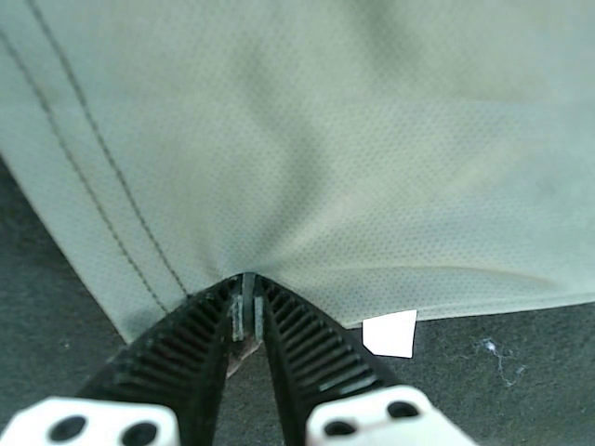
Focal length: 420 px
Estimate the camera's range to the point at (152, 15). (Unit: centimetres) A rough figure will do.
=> The point at (152, 15) sits about 10 centimetres away.
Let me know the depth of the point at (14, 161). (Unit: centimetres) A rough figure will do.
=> The camera is 11 centimetres from the point at (14, 161).
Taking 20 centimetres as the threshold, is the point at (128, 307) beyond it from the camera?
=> no
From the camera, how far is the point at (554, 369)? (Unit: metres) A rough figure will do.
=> 0.17 metres, roughly.
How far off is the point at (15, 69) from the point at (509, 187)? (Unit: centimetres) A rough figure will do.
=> About 14 centimetres, straight-line.
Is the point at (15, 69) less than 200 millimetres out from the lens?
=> yes
